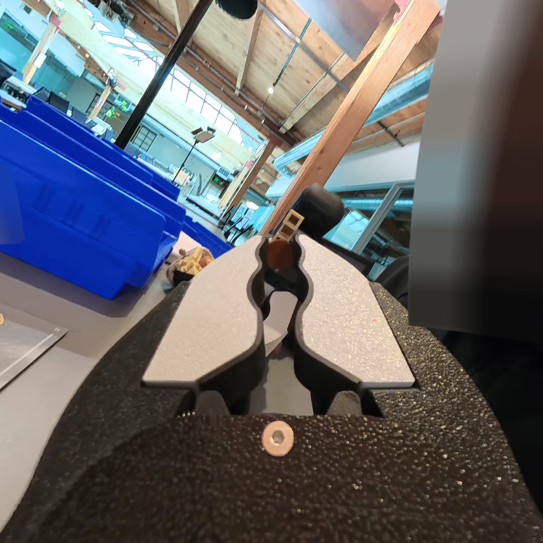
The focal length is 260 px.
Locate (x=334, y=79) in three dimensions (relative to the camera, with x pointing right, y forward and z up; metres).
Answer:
(0.787, 3.107, 2.385)

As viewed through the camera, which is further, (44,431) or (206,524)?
(44,431)

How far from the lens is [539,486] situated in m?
0.180

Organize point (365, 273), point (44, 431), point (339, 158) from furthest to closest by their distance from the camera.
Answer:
point (339, 158) → point (365, 273) → point (44, 431)

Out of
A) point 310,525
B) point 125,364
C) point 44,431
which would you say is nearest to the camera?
point 310,525

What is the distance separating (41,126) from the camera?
37.4 cm

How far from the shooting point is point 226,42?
14.857 feet

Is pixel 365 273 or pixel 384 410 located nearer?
pixel 384 410

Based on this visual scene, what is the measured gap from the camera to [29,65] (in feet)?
16.181

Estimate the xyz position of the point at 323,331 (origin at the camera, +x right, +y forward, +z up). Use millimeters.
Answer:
(15, 76, -17)

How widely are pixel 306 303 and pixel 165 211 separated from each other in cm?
41.2

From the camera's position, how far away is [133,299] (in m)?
0.300

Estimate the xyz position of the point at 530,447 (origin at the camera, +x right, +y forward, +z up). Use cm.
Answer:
(19.2, 19.1, -12.9)

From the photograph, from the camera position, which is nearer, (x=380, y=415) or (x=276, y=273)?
(x=380, y=415)

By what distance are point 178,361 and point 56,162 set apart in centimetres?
24.2

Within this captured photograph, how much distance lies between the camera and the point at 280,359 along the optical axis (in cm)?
39.5

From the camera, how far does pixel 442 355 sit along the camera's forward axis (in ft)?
0.224

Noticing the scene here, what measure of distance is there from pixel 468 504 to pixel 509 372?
0.242 m

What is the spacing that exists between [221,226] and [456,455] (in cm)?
475.9

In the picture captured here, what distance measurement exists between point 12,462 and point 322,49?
4.546m

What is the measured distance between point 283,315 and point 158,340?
0.574ft

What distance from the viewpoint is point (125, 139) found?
51.97 inches

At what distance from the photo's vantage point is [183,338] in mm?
75
